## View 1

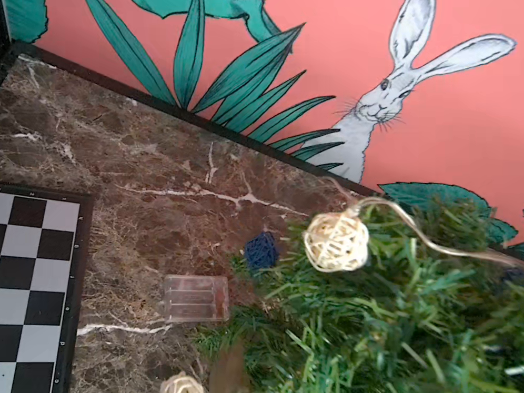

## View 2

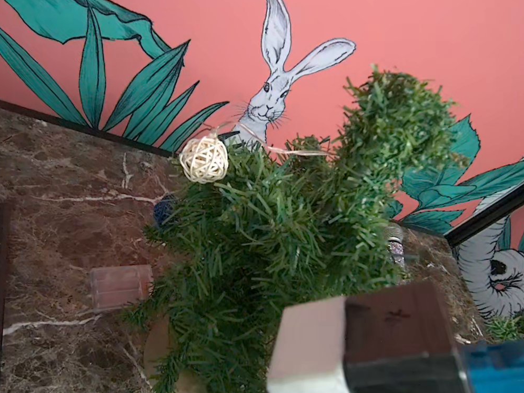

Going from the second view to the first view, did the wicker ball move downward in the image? Yes
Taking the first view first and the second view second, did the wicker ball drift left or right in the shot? Left
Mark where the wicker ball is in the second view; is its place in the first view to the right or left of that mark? Right
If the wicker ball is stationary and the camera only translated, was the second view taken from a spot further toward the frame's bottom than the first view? Yes
